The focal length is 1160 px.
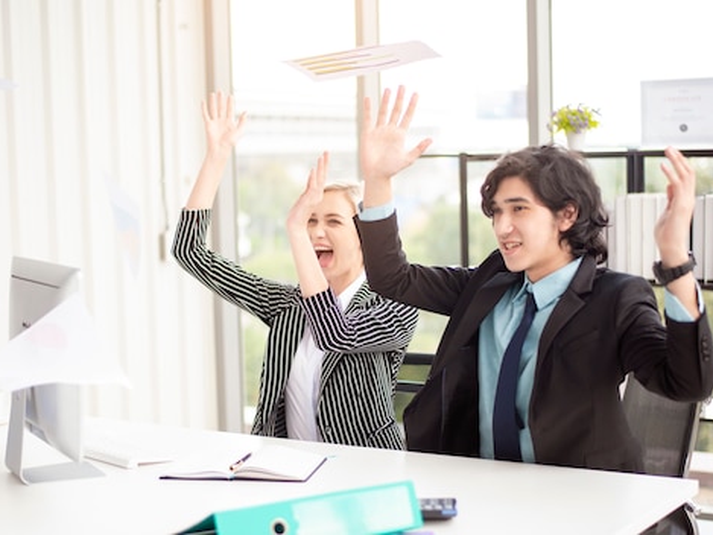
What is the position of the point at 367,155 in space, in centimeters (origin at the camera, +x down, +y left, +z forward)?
(-26, -2, 265)

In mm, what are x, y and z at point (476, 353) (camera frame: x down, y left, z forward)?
(197, -276, 2663)

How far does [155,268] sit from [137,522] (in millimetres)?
2520

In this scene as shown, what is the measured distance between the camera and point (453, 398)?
8.66 ft

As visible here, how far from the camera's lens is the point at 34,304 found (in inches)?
96.2

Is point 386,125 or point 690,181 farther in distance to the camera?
point 386,125

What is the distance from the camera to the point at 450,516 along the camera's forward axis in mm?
2056

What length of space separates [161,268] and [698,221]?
2090 mm

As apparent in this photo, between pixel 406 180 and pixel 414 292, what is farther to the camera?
pixel 406 180

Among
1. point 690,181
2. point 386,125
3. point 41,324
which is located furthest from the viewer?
point 386,125

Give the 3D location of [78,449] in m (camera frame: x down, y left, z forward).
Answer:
(0.35, 0.54, 2.25)

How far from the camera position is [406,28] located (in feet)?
14.6

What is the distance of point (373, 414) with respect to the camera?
2.98 m

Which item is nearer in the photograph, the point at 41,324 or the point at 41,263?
the point at 41,324

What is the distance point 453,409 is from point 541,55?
1.88 metres

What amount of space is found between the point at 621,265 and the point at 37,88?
2.06m

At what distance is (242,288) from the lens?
313cm

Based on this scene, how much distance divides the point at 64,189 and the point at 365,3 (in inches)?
53.7

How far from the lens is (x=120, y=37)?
172 inches

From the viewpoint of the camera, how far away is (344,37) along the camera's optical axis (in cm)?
463

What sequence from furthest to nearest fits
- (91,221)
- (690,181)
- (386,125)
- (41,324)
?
(91,221) > (386,125) > (690,181) > (41,324)

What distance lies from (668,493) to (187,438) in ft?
3.75

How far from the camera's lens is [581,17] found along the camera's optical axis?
13.4ft
